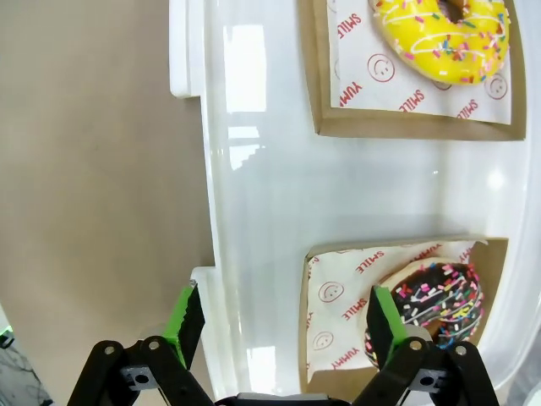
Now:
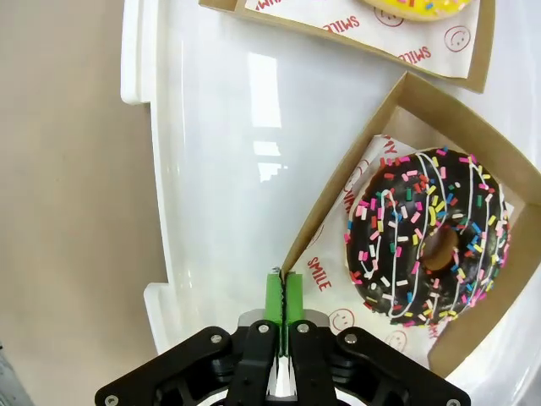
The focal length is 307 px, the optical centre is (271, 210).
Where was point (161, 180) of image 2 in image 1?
[209, 170]
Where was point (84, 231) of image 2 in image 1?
[119, 221]
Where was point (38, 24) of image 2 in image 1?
[61, 14]
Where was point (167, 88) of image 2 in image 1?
[213, 83]
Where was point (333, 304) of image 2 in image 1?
[361, 279]
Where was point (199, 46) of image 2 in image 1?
[242, 44]
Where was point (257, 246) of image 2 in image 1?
[295, 228]
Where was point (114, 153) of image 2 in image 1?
[153, 144]
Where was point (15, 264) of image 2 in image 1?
[38, 258]
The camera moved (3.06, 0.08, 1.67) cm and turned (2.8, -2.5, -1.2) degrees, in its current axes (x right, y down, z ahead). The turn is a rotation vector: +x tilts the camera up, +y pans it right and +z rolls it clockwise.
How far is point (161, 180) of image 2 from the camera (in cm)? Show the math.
In image 1: (209, 170)
Lens distortion: too large to triangulate
Estimated depth ≈ 15.0 cm
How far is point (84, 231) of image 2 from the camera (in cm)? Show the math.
In image 1: (119, 221)
Lens distortion: too large to triangulate
Estimated depth ≈ 18.4 cm
